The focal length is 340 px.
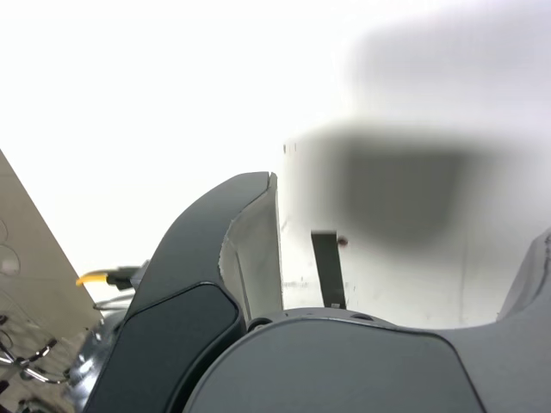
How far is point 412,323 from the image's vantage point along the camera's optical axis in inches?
11.45

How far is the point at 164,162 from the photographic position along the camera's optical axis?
0.875 ft

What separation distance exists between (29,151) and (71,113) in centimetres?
7.0

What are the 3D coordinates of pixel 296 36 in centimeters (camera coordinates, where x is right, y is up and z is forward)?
(1.4, 9.9, 19.5)

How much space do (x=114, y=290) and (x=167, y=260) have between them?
1.114 feet

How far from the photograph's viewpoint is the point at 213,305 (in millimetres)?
69

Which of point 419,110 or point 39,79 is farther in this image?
point 39,79

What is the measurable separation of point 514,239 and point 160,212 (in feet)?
0.896

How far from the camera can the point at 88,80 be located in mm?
245

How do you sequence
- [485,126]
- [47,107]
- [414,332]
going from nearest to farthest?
[414,332] < [485,126] < [47,107]

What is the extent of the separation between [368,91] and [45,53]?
0.230 metres

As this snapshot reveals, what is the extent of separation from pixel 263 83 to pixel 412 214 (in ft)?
0.445

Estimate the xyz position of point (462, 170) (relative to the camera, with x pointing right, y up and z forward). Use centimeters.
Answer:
(12.0, 2.3, 21.1)

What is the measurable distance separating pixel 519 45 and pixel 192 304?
0.203 m

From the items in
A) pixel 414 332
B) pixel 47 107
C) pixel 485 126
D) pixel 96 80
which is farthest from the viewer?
pixel 47 107

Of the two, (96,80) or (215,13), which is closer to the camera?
(215,13)

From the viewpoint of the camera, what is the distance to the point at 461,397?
4.7cm

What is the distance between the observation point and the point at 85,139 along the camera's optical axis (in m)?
0.275

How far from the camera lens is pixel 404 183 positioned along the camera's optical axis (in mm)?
226

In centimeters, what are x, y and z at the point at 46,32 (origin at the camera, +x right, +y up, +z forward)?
(-15.8, 12.2, 23.3)

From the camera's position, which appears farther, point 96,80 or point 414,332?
point 96,80

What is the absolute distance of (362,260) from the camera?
0.268 meters

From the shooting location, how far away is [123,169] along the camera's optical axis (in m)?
0.281
